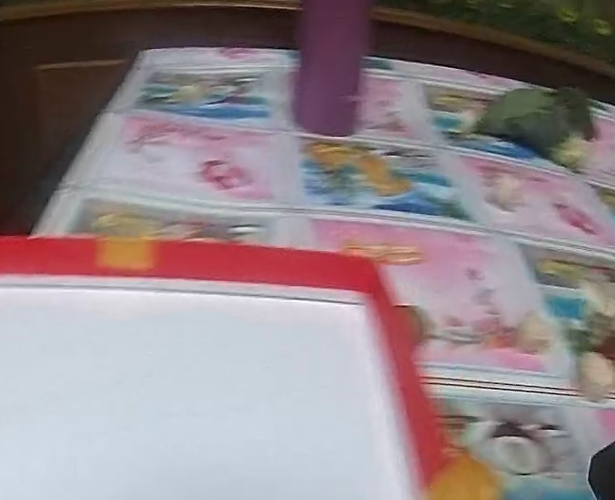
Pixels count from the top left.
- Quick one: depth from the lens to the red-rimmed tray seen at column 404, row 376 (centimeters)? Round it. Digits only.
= 24
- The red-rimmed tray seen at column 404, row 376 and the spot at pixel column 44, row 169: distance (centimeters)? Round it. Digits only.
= 145
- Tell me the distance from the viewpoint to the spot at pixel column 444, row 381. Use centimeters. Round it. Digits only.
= 27
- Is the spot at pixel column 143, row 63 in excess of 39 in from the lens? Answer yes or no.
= No.
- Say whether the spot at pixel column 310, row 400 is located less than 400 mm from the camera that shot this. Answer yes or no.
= Yes.
